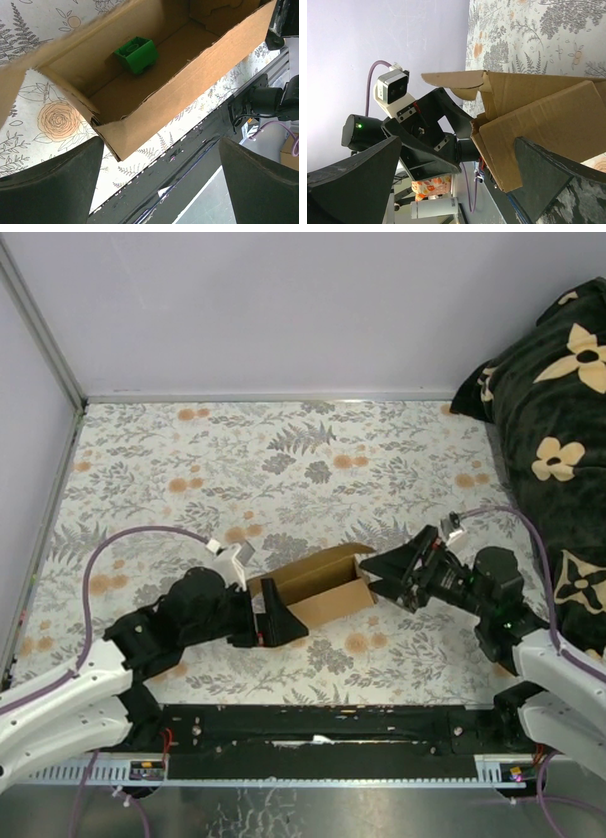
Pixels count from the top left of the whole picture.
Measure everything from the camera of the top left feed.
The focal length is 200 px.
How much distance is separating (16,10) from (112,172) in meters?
0.187

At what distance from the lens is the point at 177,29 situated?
10.02 inches

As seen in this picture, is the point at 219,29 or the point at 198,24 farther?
the point at 198,24

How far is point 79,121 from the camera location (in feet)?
0.717

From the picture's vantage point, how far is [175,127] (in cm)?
31.5

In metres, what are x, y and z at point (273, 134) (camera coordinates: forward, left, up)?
(0.596, -0.389, -0.070)

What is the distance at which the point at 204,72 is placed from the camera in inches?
5.93

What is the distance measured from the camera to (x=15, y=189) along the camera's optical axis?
2.49 inches

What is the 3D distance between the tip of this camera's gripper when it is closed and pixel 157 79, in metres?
0.083

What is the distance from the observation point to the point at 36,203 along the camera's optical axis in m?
0.073

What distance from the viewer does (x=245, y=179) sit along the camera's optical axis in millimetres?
97

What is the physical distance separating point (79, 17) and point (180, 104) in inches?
5.55

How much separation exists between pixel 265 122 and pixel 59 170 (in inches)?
22.97

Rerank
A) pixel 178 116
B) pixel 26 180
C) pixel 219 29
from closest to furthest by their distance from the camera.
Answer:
pixel 26 180 < pixel 219 29 < pixel 178 116

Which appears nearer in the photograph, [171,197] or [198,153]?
[171,197]

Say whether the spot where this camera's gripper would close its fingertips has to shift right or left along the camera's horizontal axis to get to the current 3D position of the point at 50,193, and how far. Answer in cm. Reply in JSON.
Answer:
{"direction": "left", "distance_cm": 4.9}

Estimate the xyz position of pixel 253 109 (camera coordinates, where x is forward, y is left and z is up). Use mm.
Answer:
(444, -240, 6)

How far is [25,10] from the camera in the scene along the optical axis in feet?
0.594

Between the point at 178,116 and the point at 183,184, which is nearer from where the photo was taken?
the point at 178,116

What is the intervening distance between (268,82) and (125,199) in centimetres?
50.3

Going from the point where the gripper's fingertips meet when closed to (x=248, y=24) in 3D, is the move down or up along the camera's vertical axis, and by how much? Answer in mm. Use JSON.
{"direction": "up", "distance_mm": 88}

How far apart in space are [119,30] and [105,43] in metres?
0.020

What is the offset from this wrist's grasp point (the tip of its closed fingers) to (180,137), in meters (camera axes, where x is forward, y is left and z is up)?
(0.175, -0.042, -0.020)

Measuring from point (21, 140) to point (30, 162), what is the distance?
0.023 meters

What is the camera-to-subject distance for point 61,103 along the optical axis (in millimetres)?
206

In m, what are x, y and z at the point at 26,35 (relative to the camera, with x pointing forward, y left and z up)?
(0.183, 0.106, 0.067)

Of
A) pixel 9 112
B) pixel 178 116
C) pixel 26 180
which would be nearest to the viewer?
pixel 26 180
